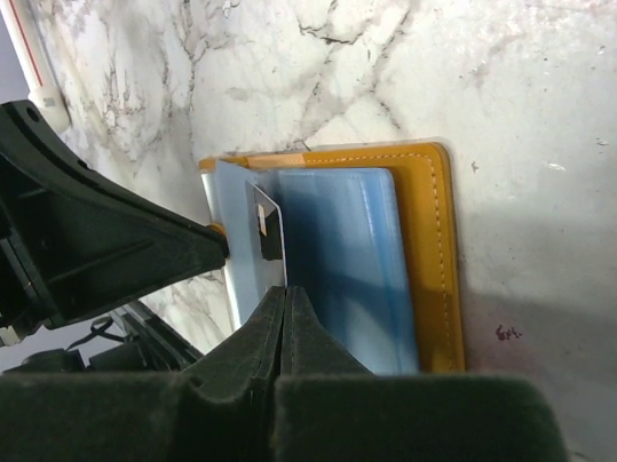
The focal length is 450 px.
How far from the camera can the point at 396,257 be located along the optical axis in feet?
0.419

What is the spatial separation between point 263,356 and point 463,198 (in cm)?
6.5

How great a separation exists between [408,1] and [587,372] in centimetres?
9.8

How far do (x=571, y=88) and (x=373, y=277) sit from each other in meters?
0.073

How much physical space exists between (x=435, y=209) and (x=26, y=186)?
171 mm

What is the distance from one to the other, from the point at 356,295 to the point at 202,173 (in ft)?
0.430

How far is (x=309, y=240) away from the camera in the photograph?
0.160 meters

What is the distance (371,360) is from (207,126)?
14.1cm

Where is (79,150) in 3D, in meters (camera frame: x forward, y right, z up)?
(0.533, -0.273, 0.096)

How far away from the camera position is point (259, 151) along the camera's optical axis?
0.192 meters

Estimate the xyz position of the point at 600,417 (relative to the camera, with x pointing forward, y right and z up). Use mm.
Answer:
(102, 67, -43)

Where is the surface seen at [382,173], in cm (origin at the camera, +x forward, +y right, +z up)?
(12.2, 2.0, 1.6)

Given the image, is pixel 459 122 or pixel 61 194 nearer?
pixel 459 122

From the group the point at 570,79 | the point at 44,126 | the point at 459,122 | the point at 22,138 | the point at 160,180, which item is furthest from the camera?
the point at 160,180

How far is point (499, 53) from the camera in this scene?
0.318ft

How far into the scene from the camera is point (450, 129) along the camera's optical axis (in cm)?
11.2

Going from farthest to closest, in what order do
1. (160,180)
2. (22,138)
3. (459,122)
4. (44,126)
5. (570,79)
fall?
(160,180) > (44,126) > (22,138) > (459,122) > (570,79)

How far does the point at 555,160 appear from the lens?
9.4 cm

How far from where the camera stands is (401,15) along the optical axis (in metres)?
0.114

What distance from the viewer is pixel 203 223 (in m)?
0.271

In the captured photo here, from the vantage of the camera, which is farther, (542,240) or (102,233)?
(102,233)

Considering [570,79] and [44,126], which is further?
[44,126]

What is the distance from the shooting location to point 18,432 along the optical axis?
3.1 centimetres
